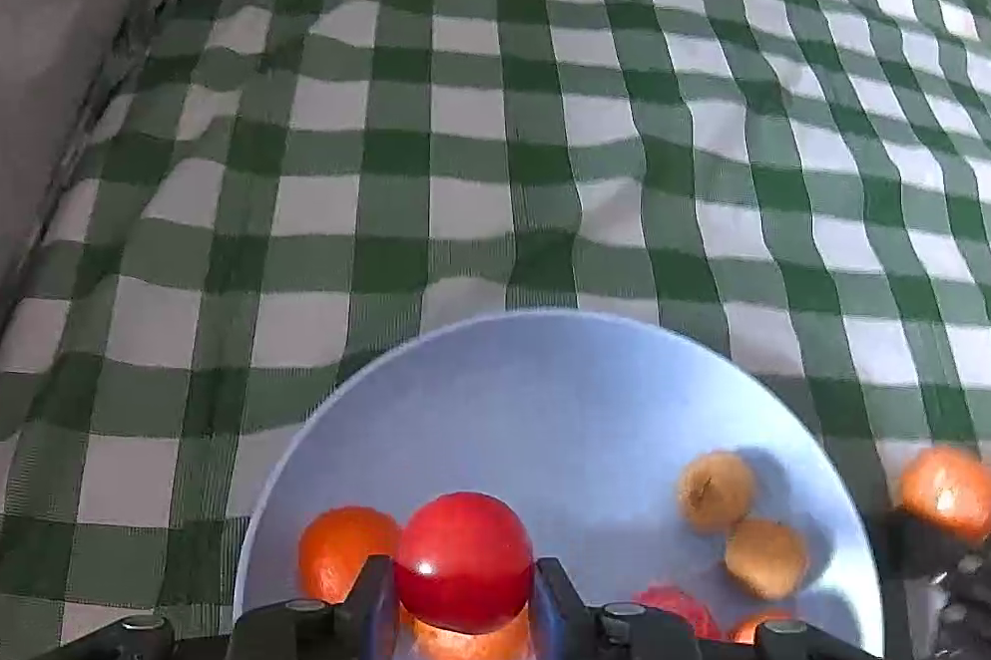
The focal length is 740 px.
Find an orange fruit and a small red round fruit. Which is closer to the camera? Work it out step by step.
Orange fruit: pixel (335, 546), depth ≈ 18.9 cm
Small red round fruit: pixel (463, 559), depth ≈ 13.5 cm
Compare the depths: 13.5 < 18.9
Closer: small red round fruit
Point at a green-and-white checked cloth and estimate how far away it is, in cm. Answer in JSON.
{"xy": [873, 60], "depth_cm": 37.5}
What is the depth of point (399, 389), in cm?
22.7
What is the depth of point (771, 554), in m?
0.213
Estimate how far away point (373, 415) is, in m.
0.223
